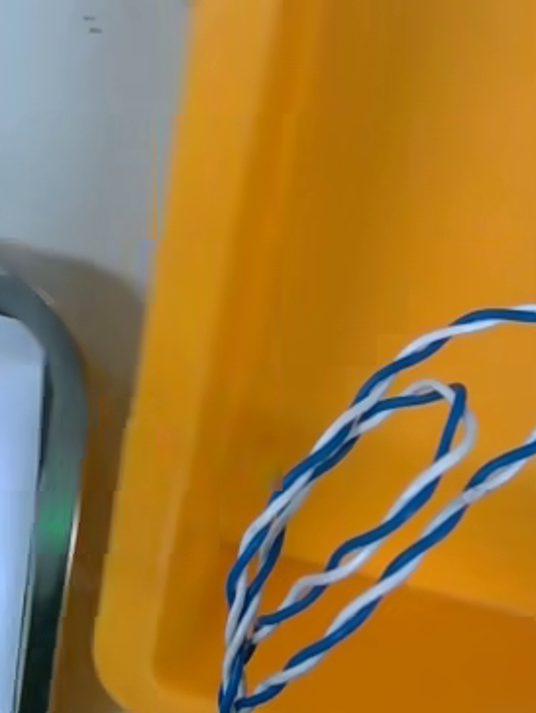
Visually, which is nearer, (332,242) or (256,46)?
(256,46)

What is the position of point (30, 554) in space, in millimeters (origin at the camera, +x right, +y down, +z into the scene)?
(-78, 65, 251)

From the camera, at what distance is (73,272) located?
0.241 metres

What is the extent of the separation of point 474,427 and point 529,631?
77 millimetres

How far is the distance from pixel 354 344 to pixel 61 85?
0.375ft

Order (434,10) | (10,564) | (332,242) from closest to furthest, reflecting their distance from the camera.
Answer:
(434,10), (332,242), (10,564)

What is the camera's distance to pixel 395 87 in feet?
0.689

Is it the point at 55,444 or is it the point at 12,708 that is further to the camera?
the point at 12,708

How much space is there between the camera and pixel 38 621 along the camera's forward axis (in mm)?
258

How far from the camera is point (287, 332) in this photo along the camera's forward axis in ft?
0.783

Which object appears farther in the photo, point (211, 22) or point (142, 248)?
point (142, 248)

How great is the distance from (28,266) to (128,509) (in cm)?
9.2

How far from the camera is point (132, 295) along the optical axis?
0.241m

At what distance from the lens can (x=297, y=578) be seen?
260mm

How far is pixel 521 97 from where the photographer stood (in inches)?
8.16

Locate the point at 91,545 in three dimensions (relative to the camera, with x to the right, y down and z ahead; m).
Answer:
(-0.064, 0.069, 0.278)

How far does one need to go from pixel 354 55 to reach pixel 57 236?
0.334 feet

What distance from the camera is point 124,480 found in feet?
0.626

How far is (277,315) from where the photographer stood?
23.7 centimetres

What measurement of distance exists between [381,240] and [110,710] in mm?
214

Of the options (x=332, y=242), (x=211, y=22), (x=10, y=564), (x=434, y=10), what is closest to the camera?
(x=211, y=22)

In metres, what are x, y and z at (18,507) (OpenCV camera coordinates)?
(-0.089, 0.054, 0.271)
